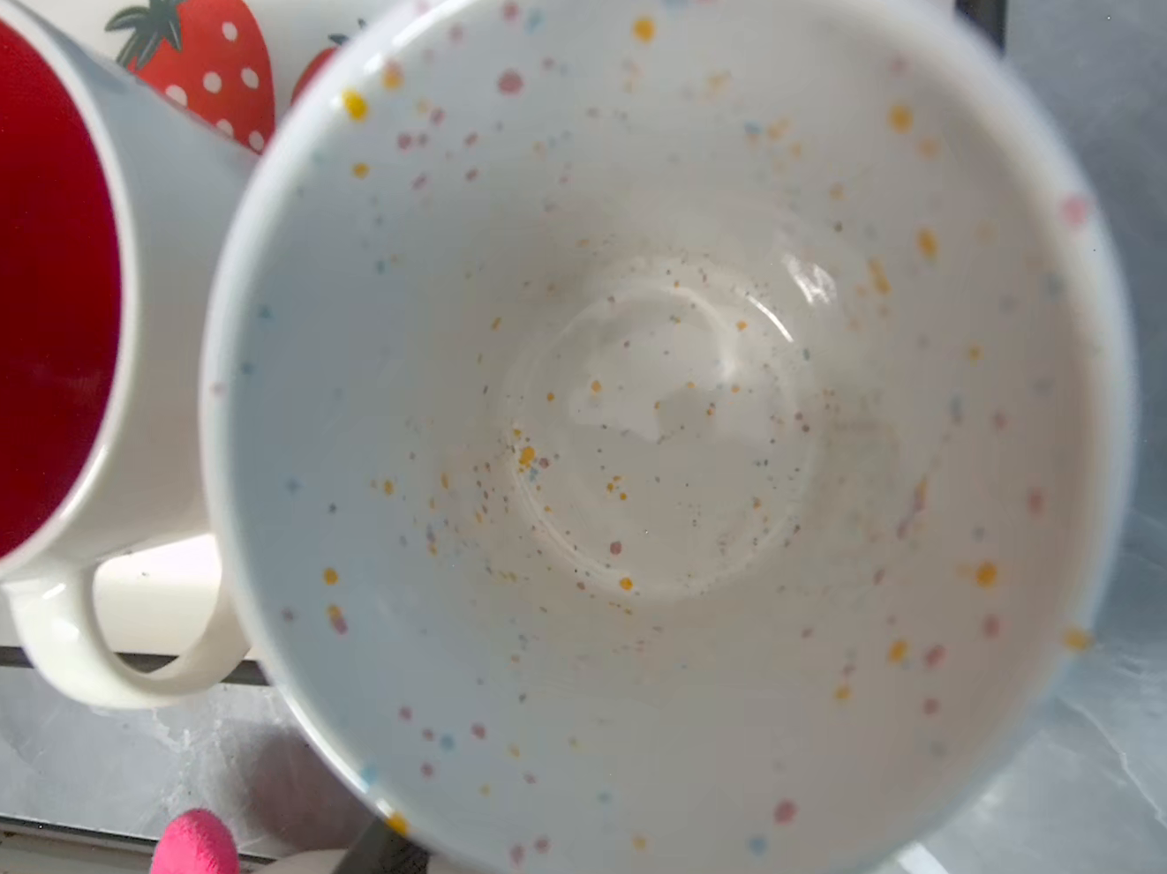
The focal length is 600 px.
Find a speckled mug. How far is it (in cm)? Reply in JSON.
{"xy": [670, 407], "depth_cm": 13.5}
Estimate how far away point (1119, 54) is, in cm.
12.9
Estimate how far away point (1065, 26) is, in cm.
13.0
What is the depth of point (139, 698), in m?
0.12
